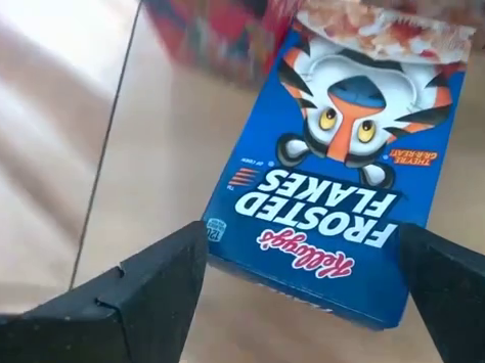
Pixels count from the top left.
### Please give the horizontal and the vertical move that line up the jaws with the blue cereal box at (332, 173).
0.4 inches to the right; 0.6 inches up

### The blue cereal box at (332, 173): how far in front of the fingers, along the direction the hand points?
0.9 inches

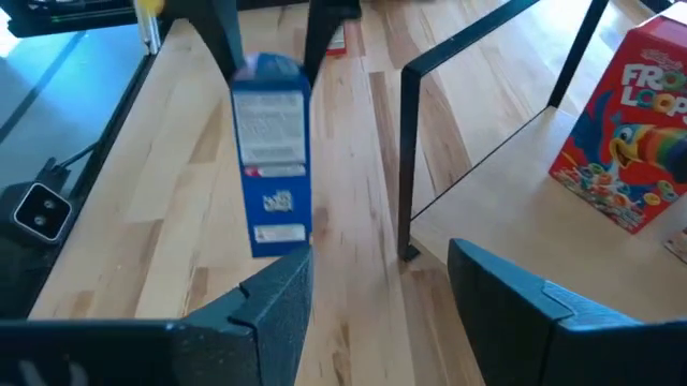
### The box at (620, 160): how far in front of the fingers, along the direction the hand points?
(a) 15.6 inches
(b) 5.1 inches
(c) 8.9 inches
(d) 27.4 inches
(b)

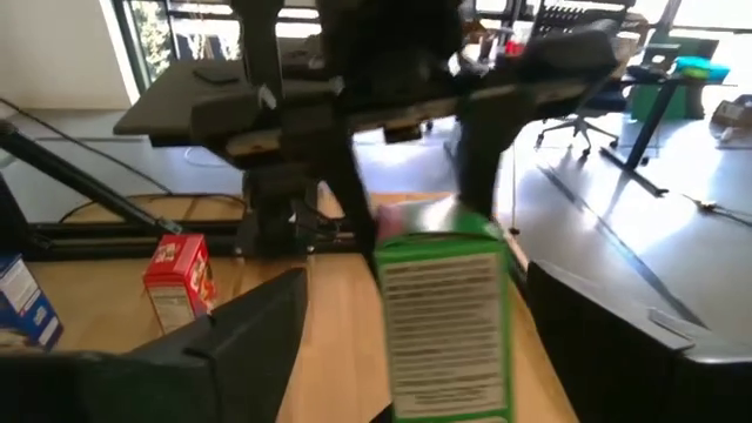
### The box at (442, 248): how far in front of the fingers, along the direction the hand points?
0.8 inches

